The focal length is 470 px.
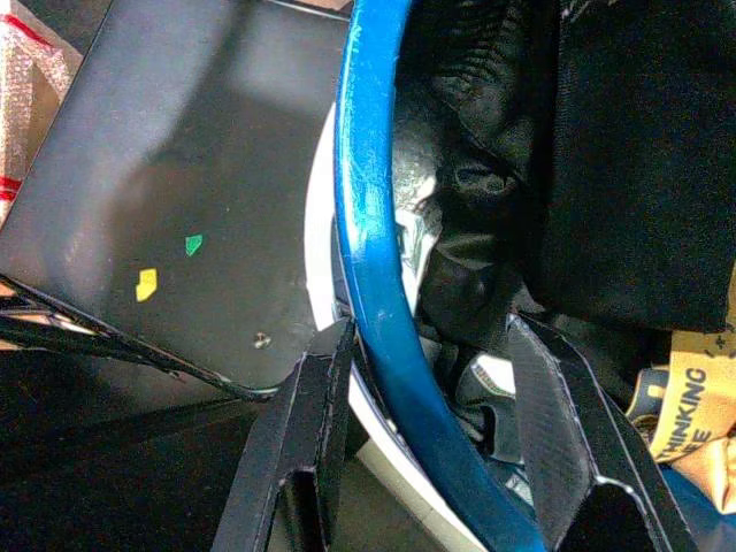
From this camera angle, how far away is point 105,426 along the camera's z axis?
0.384 metres

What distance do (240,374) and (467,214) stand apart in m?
0.261

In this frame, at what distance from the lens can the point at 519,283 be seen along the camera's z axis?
0.761 feet

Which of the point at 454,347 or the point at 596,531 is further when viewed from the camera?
the point at 454,347

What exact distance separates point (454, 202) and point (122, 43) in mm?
446

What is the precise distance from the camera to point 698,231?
182 millimetres

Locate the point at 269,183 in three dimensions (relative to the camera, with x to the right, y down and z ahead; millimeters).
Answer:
(-99, -83, 435)

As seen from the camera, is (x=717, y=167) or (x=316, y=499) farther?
(x=717, y=167)

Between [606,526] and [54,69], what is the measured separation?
0.949m

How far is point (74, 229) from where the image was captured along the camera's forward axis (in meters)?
0.446

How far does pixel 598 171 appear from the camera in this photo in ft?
0.601

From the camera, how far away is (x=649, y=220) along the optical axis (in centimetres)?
18.6

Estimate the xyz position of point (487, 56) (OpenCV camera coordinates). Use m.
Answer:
(0.043, -0.083, 0.180)

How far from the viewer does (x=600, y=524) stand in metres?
0.069

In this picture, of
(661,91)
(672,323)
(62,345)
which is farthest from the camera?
(62,345)

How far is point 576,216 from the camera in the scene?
195 millimetres

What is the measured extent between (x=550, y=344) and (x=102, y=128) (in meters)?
0.512
